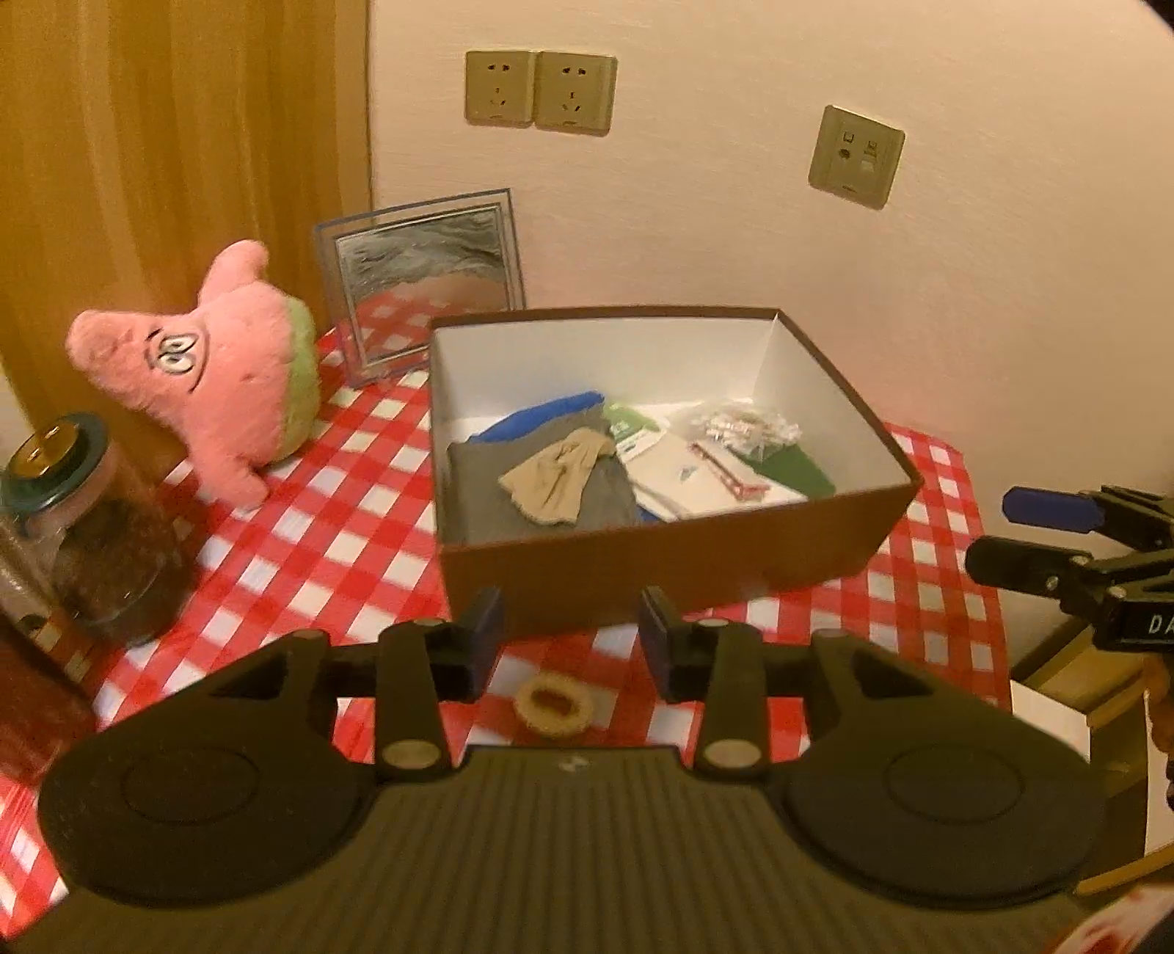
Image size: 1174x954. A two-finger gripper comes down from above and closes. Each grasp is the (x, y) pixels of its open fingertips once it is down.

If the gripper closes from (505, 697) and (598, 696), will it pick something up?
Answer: Yes

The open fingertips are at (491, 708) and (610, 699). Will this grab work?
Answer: Yes

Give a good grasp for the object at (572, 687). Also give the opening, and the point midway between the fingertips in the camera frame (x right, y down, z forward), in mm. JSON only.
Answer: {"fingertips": [[499, 701], [605, 715]], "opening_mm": 69, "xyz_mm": [-13, 156, 327]}

